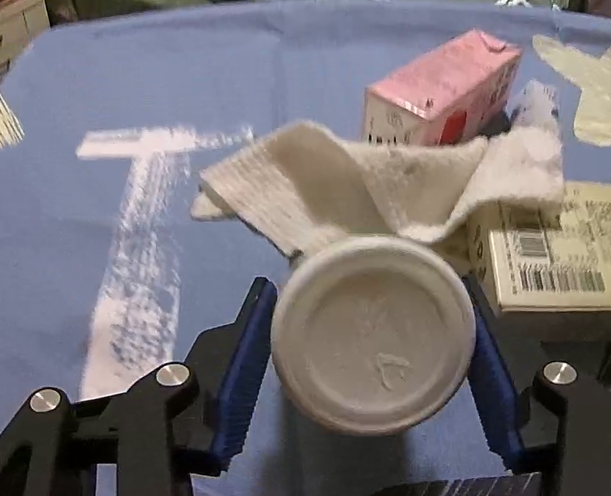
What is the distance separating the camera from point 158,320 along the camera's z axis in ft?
0.605

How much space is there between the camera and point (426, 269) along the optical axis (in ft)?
0.319

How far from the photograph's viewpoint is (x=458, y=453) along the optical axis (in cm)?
14.4

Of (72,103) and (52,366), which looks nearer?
(52,366)

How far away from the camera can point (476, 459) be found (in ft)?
0.465

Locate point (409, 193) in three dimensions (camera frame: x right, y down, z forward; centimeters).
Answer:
(4.5, -2.3, 18.6)

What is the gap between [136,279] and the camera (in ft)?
0.650

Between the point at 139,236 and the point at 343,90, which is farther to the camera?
the point at 343,90

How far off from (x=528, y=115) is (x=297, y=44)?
7.50 inches

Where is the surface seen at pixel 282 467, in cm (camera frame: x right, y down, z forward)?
(-1.0, 7.9, 14.5)

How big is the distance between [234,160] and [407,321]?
15.5cm

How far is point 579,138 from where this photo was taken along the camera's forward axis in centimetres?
25.8

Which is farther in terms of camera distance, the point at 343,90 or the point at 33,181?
the point at 343,90

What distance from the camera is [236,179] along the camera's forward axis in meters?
0.224

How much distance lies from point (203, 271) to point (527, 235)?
5.63 inches

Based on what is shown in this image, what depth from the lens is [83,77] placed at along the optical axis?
0.308 meters

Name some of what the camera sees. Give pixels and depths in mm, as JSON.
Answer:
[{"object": "box", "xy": [594, 256], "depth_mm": 158}, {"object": "carton", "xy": [442, 90], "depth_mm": 204}, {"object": "table", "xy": [3, 285], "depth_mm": 192}, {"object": "towel", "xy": [363, 177], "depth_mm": 185}]
